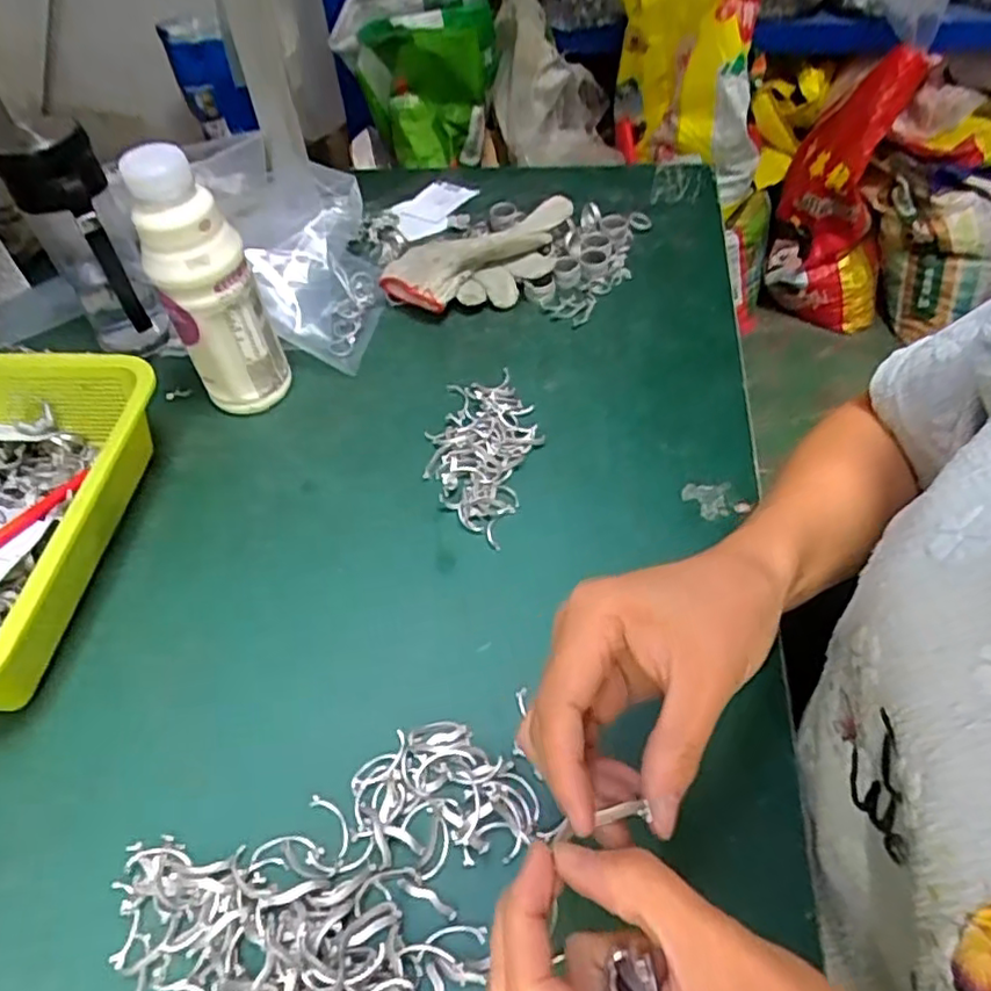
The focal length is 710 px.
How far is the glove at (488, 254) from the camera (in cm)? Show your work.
Edges: (379, 282), (574, 212)
Real size ≈ 19.4 cm
Apparent size = √((574 - 379)² + (282 - 212)²) = 207 px
Distance from the camera = focal length · real size / apparent size = 710 · 19.4 / 207 = 66.5 cm
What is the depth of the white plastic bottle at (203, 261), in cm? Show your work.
Edges: (137, 147), (270, 408)
Real size ≈ 21.5 cm
Apparent size = √((270 - 137)² + (408 - 147)²) = 293 px
Distance from the camera = focal length · real size / apparent size = 710 · 21.5 / 293 = 52.1 cm
